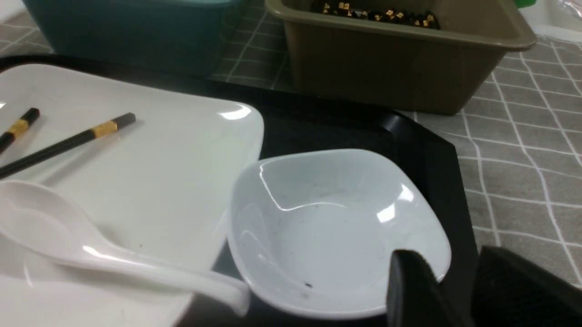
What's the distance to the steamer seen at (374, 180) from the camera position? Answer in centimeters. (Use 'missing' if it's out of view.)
missing
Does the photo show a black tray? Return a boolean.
True
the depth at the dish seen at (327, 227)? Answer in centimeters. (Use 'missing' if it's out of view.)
The range from the camera to the dish seen at (327, 227) is 28.4 centimeters.
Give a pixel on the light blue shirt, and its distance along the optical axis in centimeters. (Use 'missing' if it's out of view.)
missing
